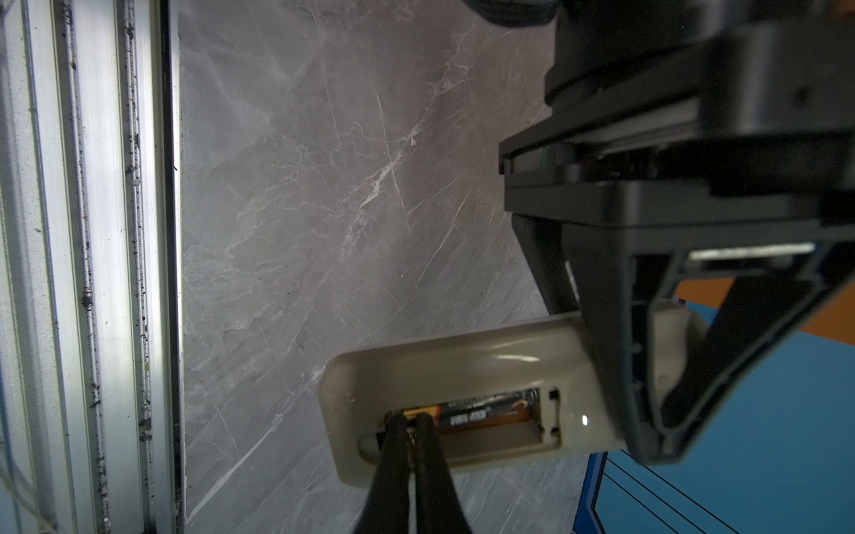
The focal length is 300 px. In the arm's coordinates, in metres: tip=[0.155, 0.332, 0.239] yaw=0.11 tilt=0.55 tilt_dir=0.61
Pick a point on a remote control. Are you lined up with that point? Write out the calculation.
Remote control: pixel (462, 365)
Where the gripper would land: (302, 267)
Offset right in the picture ≈ 0.017 m
Offset up in the picture ≈ 0.017 m (as if seen from straight overhead; perspective puts the point's pixel below the landing spot)
Picture right, in the arm's axes = (cos(yaw), sin(yaw)) = (cos(0.11), sin(0.11)) = (0.994, 0.110)
Picture up, in the arm's axes = (-sin(yaw), cos(yaw)) = (-0.110, 0.994)
Move = offset right × picture right + offset up × picture up = 0.017 × (0.994, 0.110) + 0.017 × (-0.110, 0.994) = (0.015, 0.019) m
Target = tip + move = (0.155, 0.332) + (0.015, 0.019) = (0.170, 0.351) m
Length of the move = √(0.015² + 0.019²) = 0.024 m
Lined up (within 0.02 m)? 0.024 ≥ 0.02, so no
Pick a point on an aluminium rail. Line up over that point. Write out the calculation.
Aluminium rail: pixel (92, 277)
Where the gripper would land: (302, 267)
Offset right in the picture ≈ -0.146 m
Offset up in the picture ≈ 0.009 m (as if seen from straight overhead; perspective puts the point's pixel below the landing spot)
Picture right, in the arm's axes = (cos(yaw), sin(yaw)) = (cos(0.11), sin(0.11)) = (0.994, 0.110)
Picture up, in the arm's axes = (-sin(yaw), cos(yaw)) = (-0.110, 0.994)
Move = offset right × picture right + offset up × picture up = -0.146 × (0.994, 0.110) + 0.009 × (-0.110, 0.994) = (-0.146, -0.007) m
Target = tip + move = (0.155, 0.332) + (-0.146, -0.007) = (0.009, 0.325) m
Length of the move = √((-0.146)² + (-0.007)²) = 0.146 m
Lined up before moving (within 0.02 m)? 0.146 ≥ 0.02, so no
